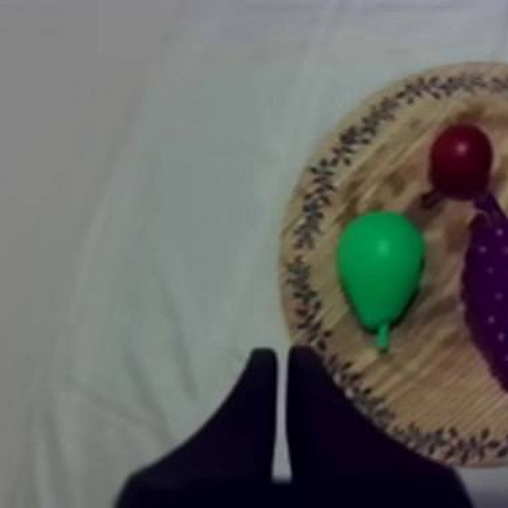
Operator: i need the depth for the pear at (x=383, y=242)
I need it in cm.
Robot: It's roughly 36.1 cm from the lens.
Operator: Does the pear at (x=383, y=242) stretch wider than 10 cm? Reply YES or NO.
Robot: NO
